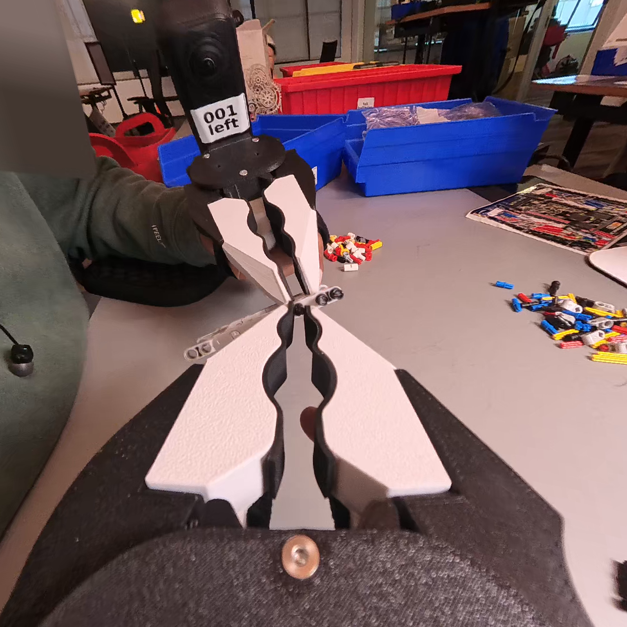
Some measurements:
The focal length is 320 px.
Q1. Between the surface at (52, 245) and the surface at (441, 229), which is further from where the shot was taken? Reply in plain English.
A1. It would be the surface at (441, 229).

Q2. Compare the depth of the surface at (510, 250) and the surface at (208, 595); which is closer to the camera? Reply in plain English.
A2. The surface at (208, 595) is closer.

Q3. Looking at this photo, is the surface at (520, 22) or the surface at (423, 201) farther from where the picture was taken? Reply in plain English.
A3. The surface at (520, 22) lies farther out.

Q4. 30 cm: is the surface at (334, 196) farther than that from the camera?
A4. yep

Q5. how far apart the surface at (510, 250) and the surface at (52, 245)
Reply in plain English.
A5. My estimate is 49.5 cm.

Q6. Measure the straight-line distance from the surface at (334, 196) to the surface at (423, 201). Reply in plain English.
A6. I get 15.3 cm.

